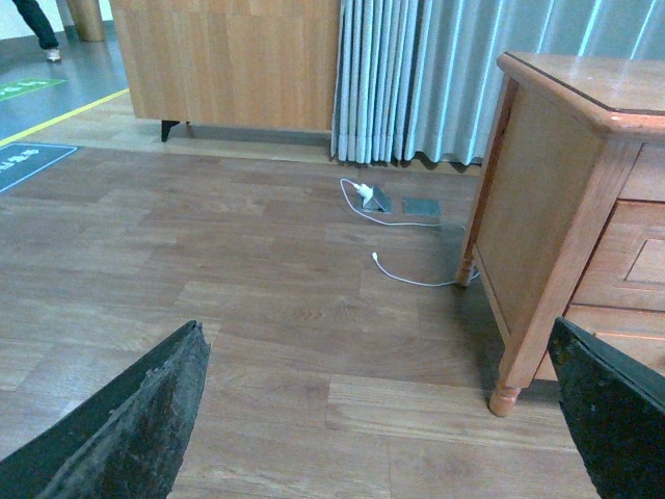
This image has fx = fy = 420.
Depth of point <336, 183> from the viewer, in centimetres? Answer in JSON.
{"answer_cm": 146.6}
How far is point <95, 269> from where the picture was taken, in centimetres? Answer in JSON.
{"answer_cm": 100.3}
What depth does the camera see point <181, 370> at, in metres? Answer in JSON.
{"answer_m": 0.085}
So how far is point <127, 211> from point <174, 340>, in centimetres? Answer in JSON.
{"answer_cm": 128.7}
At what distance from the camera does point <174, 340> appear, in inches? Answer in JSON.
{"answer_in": 3.4}
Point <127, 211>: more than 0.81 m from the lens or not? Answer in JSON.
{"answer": true}
